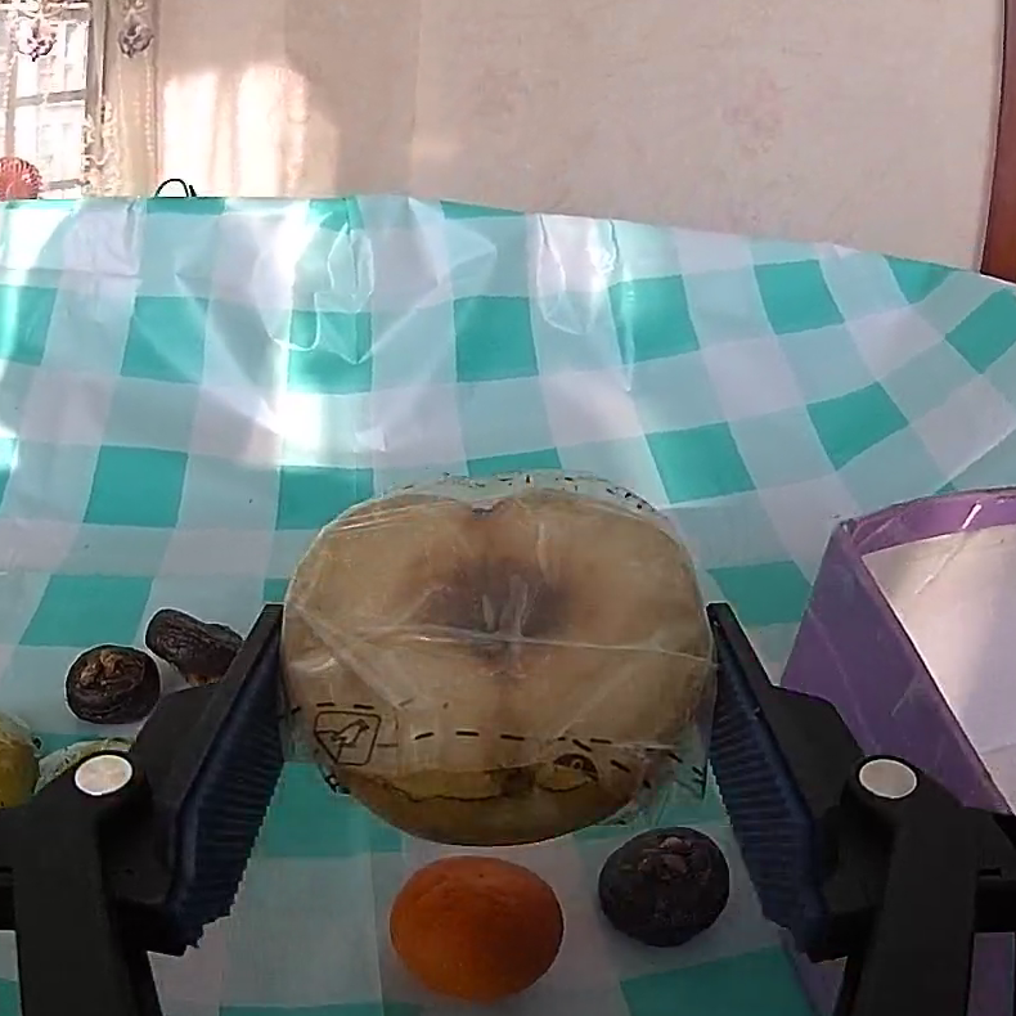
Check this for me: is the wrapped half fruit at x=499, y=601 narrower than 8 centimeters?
yes
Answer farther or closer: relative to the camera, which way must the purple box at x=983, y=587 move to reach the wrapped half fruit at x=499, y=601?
closer
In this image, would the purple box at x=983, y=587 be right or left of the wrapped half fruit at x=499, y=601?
right
